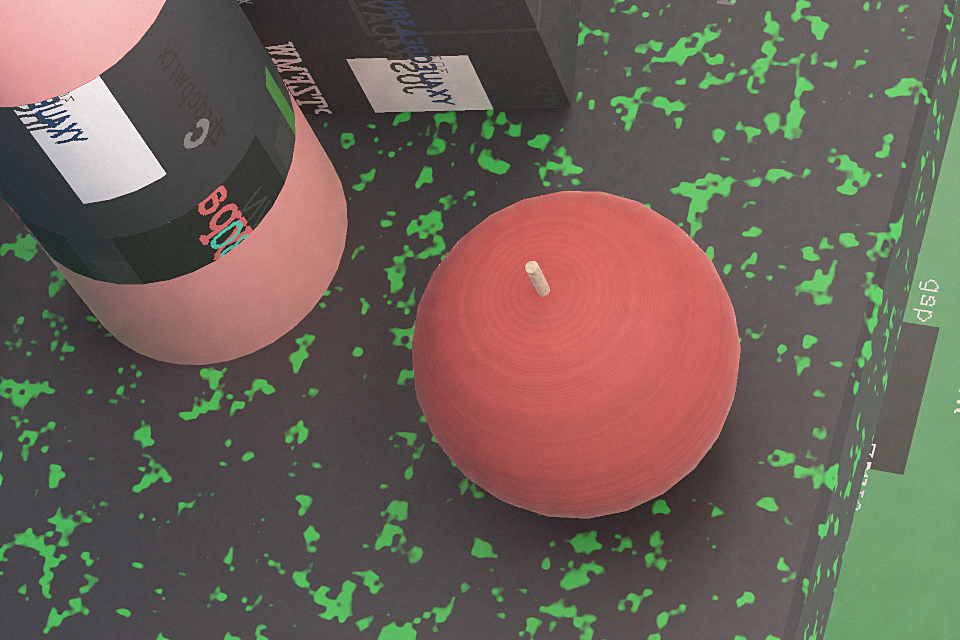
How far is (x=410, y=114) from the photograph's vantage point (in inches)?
28.54

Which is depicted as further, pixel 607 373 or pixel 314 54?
pixel 314 54

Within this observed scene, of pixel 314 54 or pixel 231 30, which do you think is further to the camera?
pixel 314 54

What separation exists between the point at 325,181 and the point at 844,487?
125mm

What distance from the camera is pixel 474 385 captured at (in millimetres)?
635

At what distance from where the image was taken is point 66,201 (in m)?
0.644

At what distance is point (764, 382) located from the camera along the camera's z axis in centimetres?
67.9

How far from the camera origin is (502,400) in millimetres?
632

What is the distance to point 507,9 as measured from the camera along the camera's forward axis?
679 mm

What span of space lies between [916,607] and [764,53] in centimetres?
66.7

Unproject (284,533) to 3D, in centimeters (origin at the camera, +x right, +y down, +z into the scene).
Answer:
(-4.0, 4.4, 69.0)

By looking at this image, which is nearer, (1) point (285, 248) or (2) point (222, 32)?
(2) point (222, 32)

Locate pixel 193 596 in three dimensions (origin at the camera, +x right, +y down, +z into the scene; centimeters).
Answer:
(-5.8, 5.6, 68.9)

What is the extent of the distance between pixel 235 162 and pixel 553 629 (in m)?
0.111

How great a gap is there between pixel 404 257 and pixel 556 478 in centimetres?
9.0

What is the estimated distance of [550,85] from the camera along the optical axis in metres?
0.707

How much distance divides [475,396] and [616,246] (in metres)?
0.039

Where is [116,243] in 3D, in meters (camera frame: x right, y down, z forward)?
(-0.071, -0.015, 0.659)

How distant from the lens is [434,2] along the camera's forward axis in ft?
2.230

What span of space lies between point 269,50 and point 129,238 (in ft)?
0.219

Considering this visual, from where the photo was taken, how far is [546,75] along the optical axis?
70.3 cm
